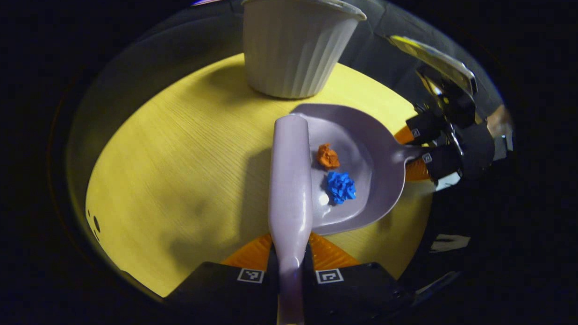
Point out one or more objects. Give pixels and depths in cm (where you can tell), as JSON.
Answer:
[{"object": "table", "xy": [179, 158], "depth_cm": 17.8}, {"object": "dustpan", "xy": [371, 134], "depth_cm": 20.6}, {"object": "lilac broom", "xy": [290, 181], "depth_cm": 11.4}, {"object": "white ribbed garbage bin", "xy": [294, 45]}, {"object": "blue ball", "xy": [340, 187], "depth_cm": 17.4}, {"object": "orange ball", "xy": [327, 156], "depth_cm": 19.1}]

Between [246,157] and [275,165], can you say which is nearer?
[275,165]

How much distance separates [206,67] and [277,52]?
0.921 feet

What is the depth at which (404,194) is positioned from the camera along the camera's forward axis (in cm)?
20.7

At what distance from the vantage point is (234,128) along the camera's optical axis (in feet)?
0.697

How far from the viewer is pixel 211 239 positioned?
14.4 cm

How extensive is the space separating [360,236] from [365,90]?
1.307ft

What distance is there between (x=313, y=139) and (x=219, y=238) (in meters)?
0.200

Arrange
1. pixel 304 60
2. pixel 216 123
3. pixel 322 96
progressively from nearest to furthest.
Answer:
pixel 304 60
pixel 216 123
pixel 322 96

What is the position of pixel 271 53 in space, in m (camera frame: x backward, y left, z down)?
(-0.152, 0.025, -0.169)

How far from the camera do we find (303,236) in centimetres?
9.6

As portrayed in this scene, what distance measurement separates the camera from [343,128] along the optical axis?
8.91 inches

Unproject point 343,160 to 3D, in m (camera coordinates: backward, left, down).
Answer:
(-0.211, -0.081, -0.004)

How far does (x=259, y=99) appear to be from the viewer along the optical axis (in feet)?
0.807

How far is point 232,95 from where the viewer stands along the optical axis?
24.1 cm

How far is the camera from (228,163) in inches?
7.42

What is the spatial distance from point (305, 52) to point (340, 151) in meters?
0.172
